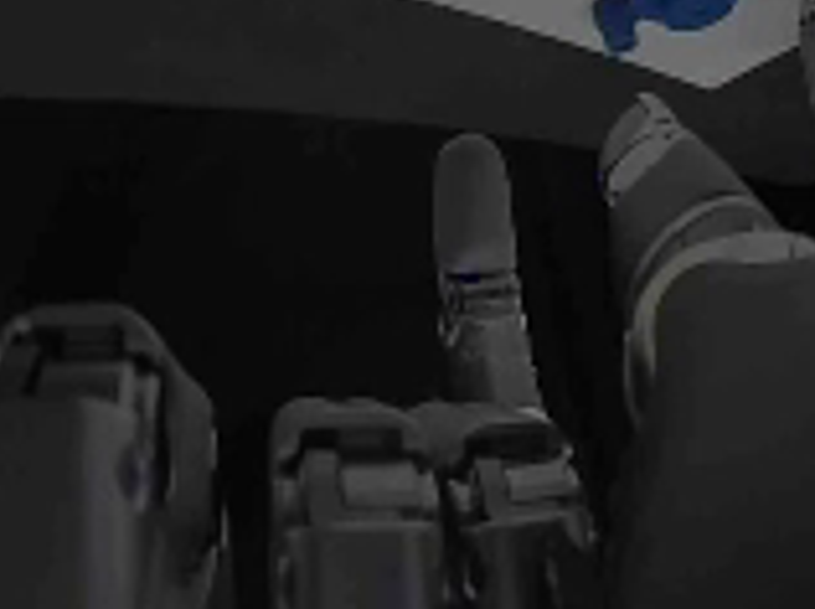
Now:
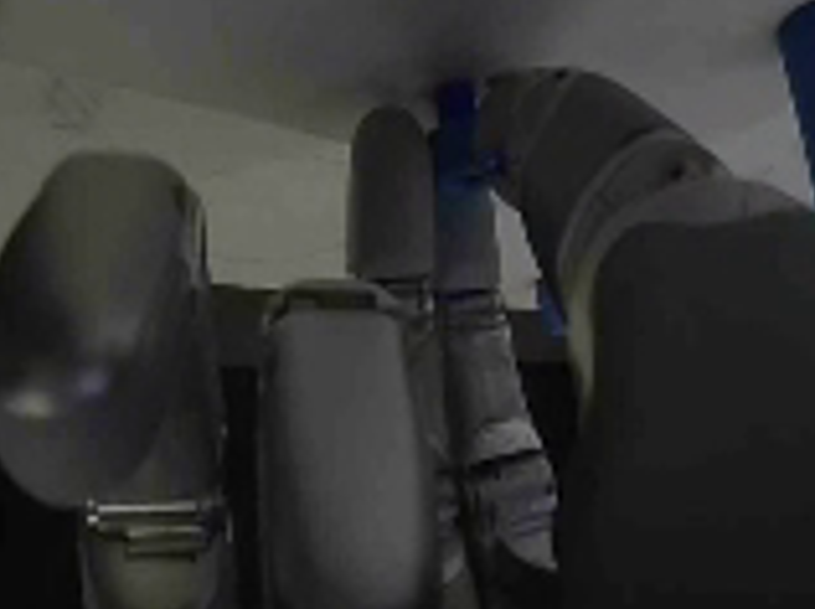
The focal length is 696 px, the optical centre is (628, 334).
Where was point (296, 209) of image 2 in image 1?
out of view
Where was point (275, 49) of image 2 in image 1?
out of view
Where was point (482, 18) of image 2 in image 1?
out of view
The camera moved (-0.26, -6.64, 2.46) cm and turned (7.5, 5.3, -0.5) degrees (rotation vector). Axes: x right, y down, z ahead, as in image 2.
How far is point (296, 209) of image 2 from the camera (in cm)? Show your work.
In image 1: out of view, so can't triangulate
Estimated depth ≈ 17.8 cm
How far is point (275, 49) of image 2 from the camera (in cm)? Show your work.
In image 1: out of view, so can't triangulate
Estimated depth ≈ 9.7 cm
